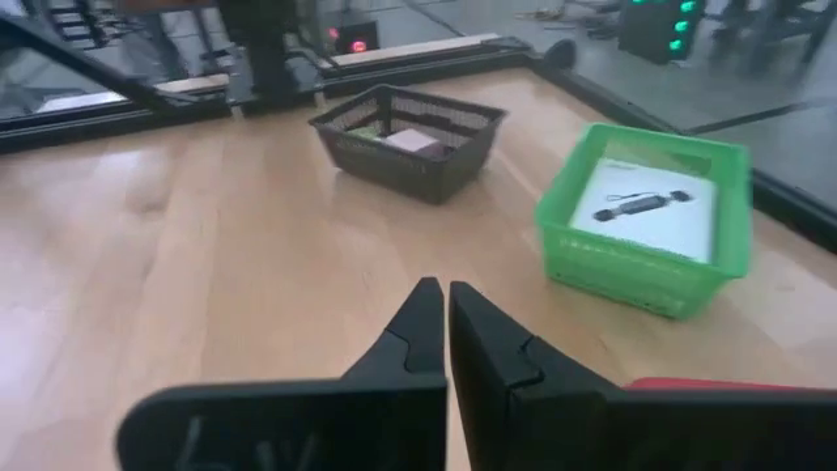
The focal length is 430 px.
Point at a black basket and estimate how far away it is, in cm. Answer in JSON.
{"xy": [390, 109], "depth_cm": 46.9}
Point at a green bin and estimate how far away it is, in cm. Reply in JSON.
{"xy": [646, 276], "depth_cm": 25.3}
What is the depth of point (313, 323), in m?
0.282
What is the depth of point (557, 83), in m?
0.578
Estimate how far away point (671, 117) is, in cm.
246.0
